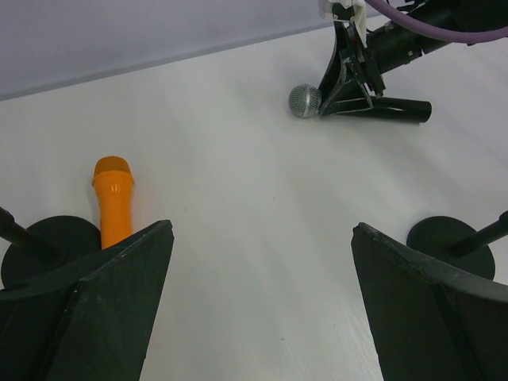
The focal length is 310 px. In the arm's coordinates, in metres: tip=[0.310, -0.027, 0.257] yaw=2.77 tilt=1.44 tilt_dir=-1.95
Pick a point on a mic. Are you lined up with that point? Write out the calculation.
Mic: at (304, 101)
Going straight down, the gripper lands at: (250, 321)
Offset right in the picture: about 0.079 m
Offset up in the picture: about 0.317 m
Picture right, in the arm's axes = (cos(yaw), sin(yaw)) = (cos(2.77), sin(2.77)) = (-0.932, 0.363)
Picture up, in the arm's axes = (-sin(yaw), cos(yaw)) = (-0.363, -0.932)
Move = offset right * picture right + offset up * picture up = 0.079 * (-0.932, 0.363) + 0.317 * (-0.363, -0.932) = (-0.189, -0.267) m
Target = tip + move = (0.310, -0.027) + (-0.189, -0.267) = (0.121, -0.294) m
Length of the move = sqrt((-0.189)^2 + (-0.267)^2) = 0.327 m
Lined up (within 0.02 m)? 0.327 >= 0.02, so no
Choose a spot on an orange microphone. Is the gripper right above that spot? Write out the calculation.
Orange microphone: at (113, 180)
Going straight down, the gripper lands at: (250, 321)
Offset right in the picture: about -0.171 m
Offset up in the picture: about 0.150 m
Picture right, in the arm's axes = (cos(yaw), sin(yaw)) = (cos(2.77), sin(2.77)) = (-0.932, 0.363)
Picture up, in the arm's axes = (-sin(yaw), cos(yaw)) = (-0.363, -0.932)
Move = offset right * picture right + offset up * picture up = -0.171 * (-0.932, 0.363) + 0.150 * (-0.363, -0.932) = (0.105, -0.202) m
Target = tip + move = (0.310, -0.027) + (0.105, -0.202) = (0.415, -0.229) m
Length of the move = sqrt(0.105^2 + (-0.202)^2) = 0.228 m
Lined up (within 0.02 m)? 0.228 >= 0.02, so no
